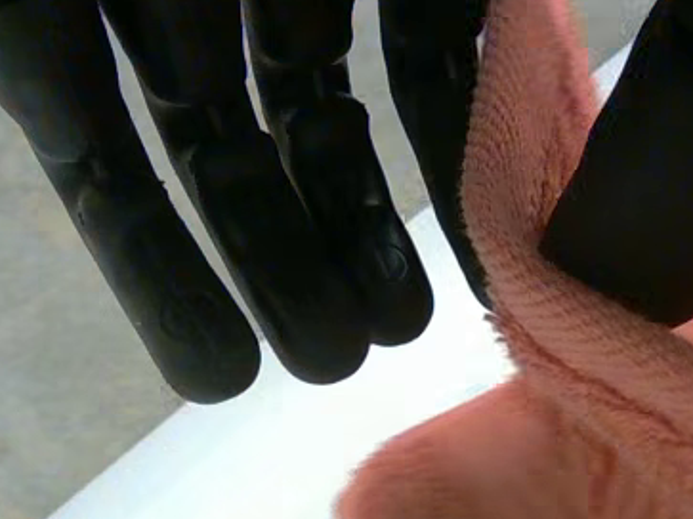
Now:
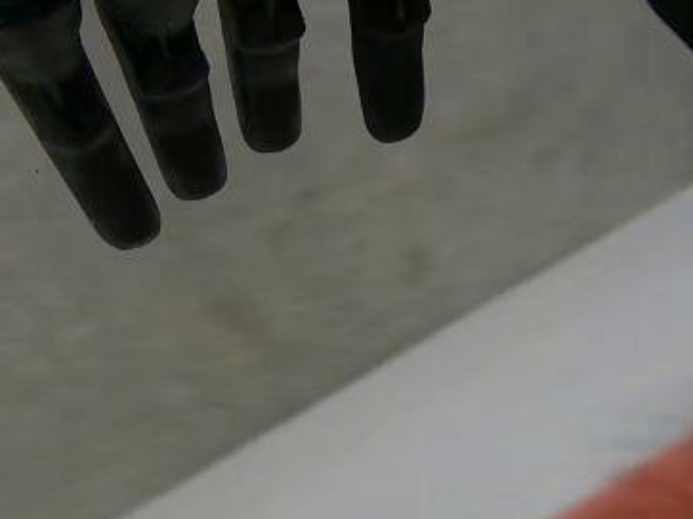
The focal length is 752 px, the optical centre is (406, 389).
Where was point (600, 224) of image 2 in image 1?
out of view
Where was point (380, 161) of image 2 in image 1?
out of view
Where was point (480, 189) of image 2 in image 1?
out of view
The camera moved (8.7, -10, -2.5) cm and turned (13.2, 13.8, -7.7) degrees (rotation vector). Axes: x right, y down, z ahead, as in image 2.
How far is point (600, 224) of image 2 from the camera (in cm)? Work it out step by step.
Same point in image 1: out of view, so can't triangulate
Depth ≈ 83.5 cm
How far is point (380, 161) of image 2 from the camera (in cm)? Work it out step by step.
Same point in image 1: out of view, so can't triangulate
Depth ≈ 69.3 cm
